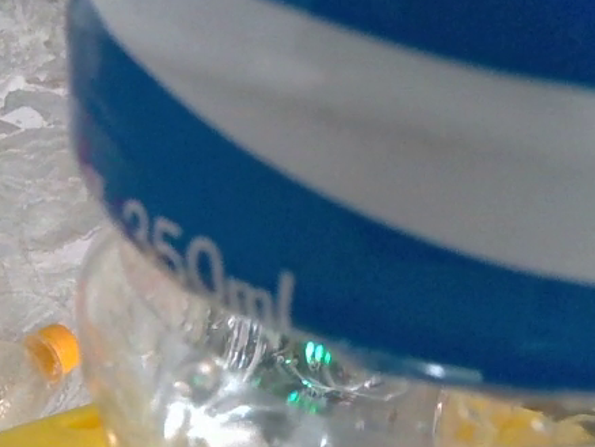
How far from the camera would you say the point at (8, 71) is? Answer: 411 mm.
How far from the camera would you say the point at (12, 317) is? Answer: 334 mm.
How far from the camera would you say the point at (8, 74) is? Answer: 410 mm.
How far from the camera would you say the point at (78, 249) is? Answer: 391 mm.
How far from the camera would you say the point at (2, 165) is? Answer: 373 mm.
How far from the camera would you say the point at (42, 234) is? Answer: 375 mm.
